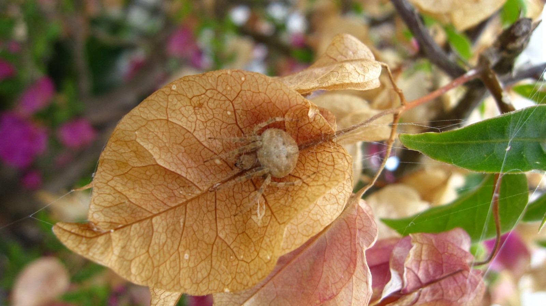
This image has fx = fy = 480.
To grasp the papery brown leaf at column 180, row 181, the gripper must open about 25 mm.
Side to side, the width of the spider at column 264, row 157 is about 12 mm.
The thin stem at column 497, row 220 has a depth from the camera of 68 mm.
The real-world distance between the papery brown leaf at column 180, row 181 and the thin stem at column 497, row 220 is approximately 45 mm.
